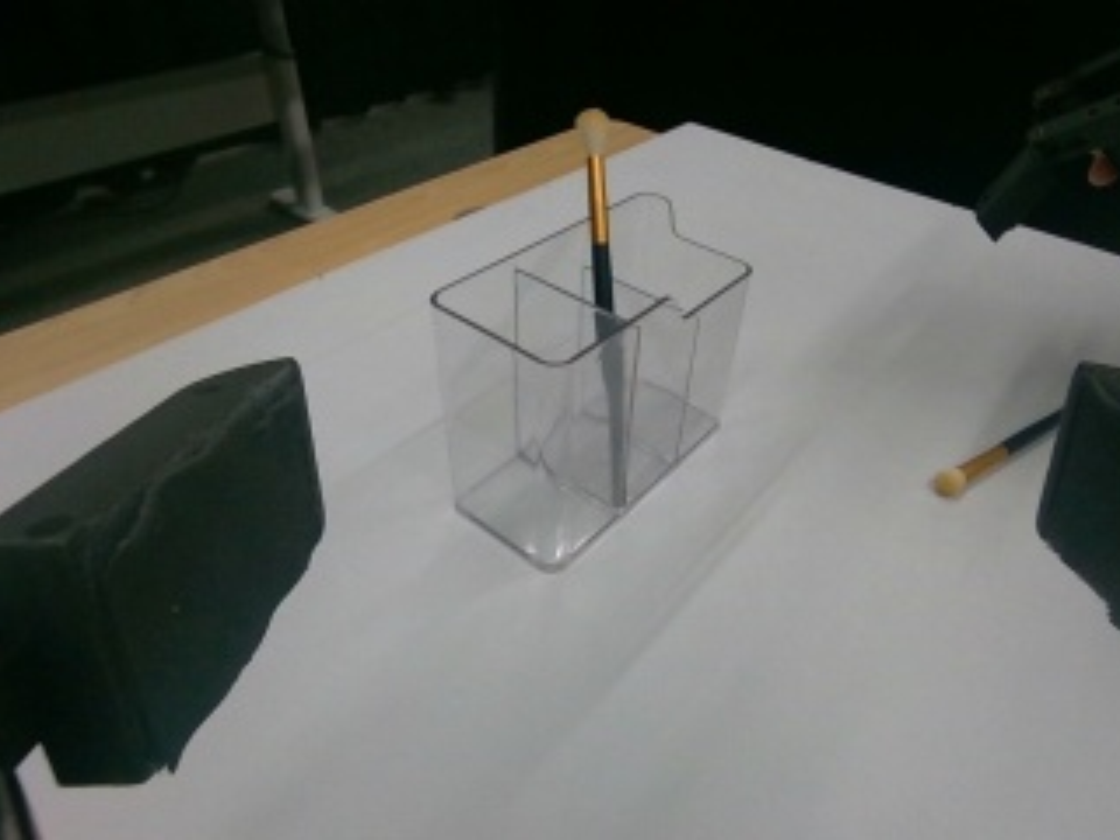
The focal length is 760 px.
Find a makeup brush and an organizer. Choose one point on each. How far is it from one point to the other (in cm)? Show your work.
Makeup brush: at (950, 481), depth ≈ 34.7 cm
Organizer: at (582, 386), depth ≈ 24.9 cm
Gap in the image plane ≈ 16.7 cm
Depth gap = 34.7 - 24.9 = 9.8 cm
Straight-line distance = √(gap in the image plane² + depth gap²) = √(16.7² + 9.8²) = 19.4 cm
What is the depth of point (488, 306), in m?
0.283
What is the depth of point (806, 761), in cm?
24.7
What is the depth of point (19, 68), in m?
1.564
